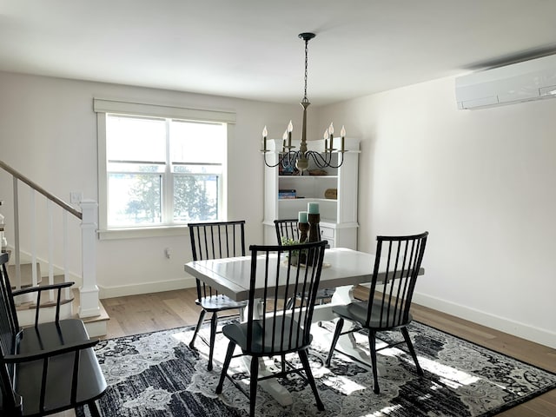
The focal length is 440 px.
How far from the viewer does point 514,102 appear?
3.60m

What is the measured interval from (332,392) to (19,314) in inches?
96.2

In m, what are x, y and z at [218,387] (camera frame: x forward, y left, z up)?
(2.70, 0.37, -1.11)

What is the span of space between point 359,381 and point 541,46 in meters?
2.83

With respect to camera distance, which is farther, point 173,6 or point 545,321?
point 545,321

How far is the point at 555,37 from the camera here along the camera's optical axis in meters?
3.11

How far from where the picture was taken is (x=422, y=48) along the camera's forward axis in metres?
3.35

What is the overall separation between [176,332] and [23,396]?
2.05 m

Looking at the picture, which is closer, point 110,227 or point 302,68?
point 302,68

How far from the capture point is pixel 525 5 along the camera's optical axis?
253 cm

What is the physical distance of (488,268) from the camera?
3.99 metres

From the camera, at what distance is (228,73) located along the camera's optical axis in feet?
13.6

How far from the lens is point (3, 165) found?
3.15 meters

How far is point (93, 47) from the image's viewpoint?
339 centimetres

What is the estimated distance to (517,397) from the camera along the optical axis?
2.65m

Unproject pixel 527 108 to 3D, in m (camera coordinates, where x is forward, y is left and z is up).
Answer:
(3.62, -2.08, 0.84)

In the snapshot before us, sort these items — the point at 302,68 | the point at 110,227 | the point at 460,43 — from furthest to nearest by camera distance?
the point at 110,227 > the point at 302,68 > the point at 460,43

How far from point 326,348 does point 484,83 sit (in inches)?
102

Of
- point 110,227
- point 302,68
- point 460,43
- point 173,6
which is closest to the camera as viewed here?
point 173,6

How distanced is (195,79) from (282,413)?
327cm

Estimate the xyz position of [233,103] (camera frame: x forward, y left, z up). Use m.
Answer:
(5.43, 0.56, 1.31)

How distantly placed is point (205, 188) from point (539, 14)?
3812mm
